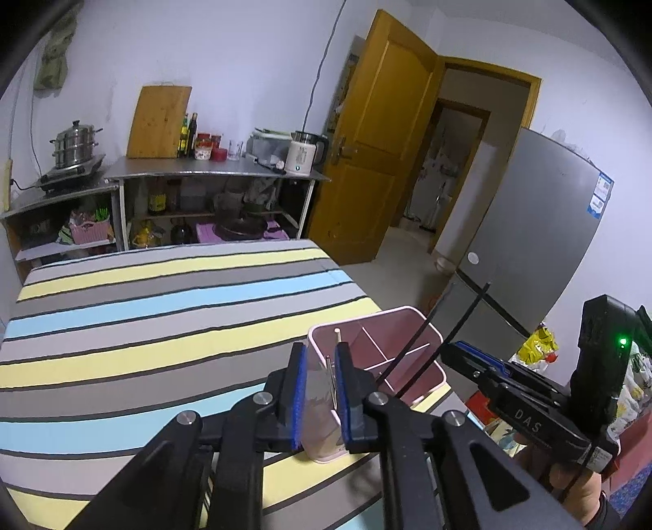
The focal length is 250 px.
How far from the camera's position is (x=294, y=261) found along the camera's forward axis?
576 millimetres

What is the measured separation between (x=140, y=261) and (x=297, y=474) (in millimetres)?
480

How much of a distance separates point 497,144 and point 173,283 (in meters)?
3.100

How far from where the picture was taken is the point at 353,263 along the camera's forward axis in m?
2.173

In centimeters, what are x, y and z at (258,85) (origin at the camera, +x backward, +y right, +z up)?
(-114.2, -39.7, 122.7)

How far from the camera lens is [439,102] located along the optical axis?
2393mm

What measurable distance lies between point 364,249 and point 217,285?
181.8 cm

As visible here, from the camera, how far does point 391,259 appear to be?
2503 mm

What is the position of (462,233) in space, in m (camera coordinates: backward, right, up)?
(-2.639, 1.674, 0.614)

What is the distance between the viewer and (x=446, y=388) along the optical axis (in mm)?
374

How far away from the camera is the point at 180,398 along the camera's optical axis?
24.9cm

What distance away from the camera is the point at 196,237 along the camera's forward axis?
1.307m

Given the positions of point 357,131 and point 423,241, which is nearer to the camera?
point 357,131

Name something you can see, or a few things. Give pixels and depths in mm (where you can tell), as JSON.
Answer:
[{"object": "grey fridge", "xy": [542, 245]}, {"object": "thin metal utensil", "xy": [332, 381]}, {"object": "steel counter", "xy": [216, 169], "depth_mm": 1030}, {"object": "pink utensil bin", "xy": [411, 327]}, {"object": "yellow door", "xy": [383, 143], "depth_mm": 1501}, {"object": "striped table", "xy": [163, 310], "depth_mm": 347}]

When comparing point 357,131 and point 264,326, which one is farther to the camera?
point 357,131

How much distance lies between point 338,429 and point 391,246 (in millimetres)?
2765

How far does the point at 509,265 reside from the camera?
0.854 metres

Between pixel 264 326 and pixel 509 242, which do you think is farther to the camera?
pixel 509 242
